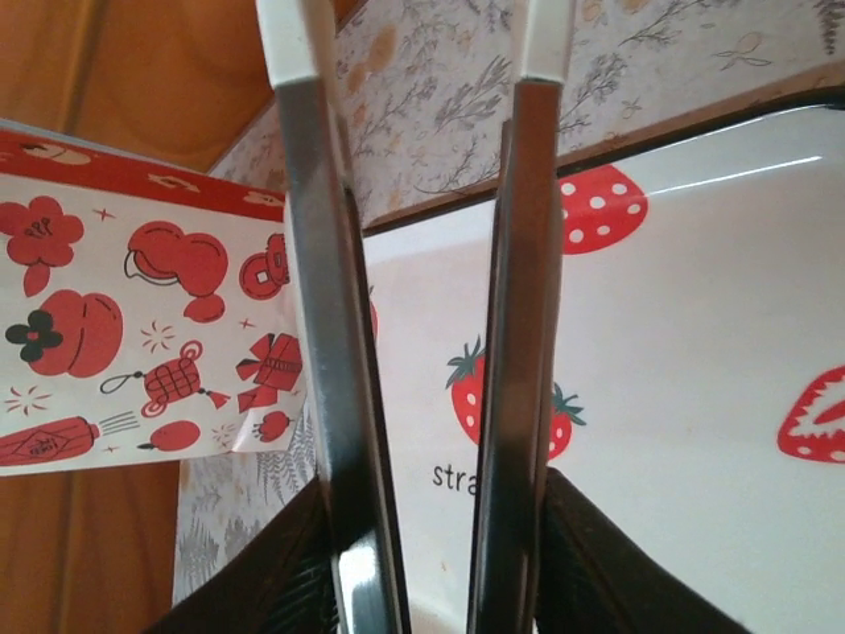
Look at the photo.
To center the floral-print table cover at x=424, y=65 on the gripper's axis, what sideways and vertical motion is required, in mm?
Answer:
3 mm left; 70 mm up
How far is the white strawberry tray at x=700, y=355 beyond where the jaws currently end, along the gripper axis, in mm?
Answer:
103 mm
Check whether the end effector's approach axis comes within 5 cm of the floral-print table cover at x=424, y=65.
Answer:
Nope
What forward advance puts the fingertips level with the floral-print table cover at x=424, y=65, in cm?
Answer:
34 cm
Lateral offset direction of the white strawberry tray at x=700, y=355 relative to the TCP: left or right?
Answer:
Right
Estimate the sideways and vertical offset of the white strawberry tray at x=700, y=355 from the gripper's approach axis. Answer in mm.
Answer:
106 mm right; 31 mm down
